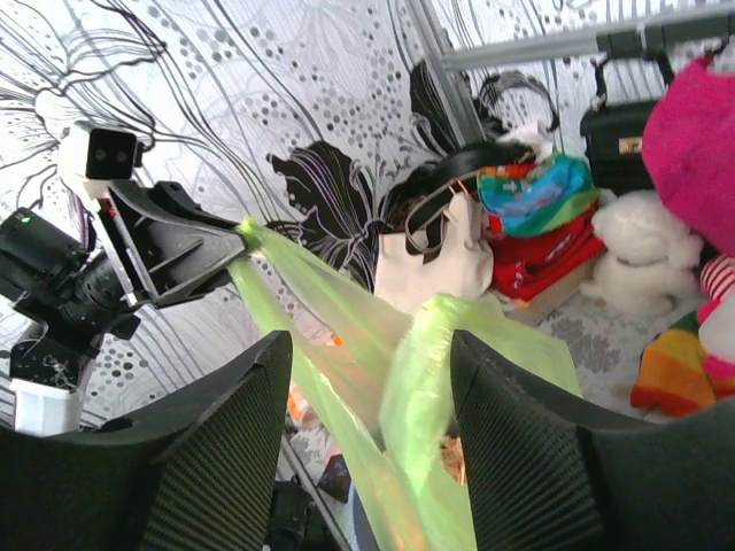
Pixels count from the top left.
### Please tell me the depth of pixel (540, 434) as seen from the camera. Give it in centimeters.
7.2 cm

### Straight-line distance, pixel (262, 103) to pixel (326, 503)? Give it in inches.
27.9 in

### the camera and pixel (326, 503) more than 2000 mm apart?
Nope

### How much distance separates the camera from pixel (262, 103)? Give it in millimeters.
788 mm

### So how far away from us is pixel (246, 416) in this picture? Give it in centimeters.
9.5 cm

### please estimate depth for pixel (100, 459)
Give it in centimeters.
4.6 cm

